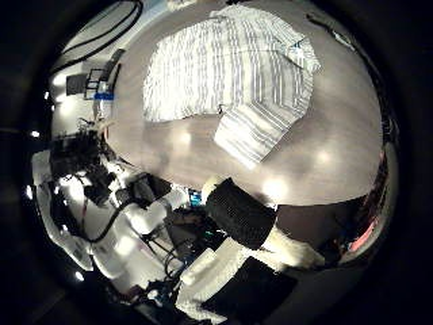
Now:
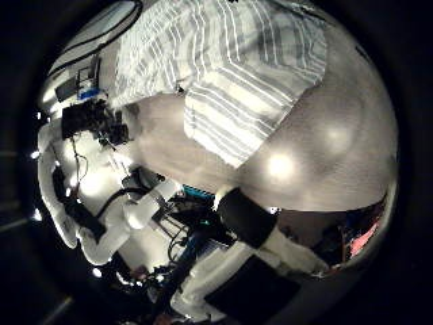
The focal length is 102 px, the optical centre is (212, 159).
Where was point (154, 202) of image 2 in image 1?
[163, 209]
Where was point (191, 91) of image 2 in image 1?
[226, 114]
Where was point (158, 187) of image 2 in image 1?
[167, 195]
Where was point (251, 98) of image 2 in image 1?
[263, 123]
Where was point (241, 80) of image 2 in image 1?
[258, 112]
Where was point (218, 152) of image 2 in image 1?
[238, 157]
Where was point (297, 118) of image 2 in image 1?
[289, 135]
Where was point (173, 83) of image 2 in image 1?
[214, 106]
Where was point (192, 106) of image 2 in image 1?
[224, 124]
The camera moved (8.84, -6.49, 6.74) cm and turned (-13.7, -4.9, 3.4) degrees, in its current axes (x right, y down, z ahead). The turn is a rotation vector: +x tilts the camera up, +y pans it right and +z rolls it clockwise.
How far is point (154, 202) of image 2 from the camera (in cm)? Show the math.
In image 1: (163, 209)
Lens distortion: too large to triangulate
Estimated depth: about 42.9 cm
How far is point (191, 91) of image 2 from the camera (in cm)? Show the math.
In image 1: (226, 114)
Lens distortion: too large to triangulate
Estimated depth: about 16.2 cm
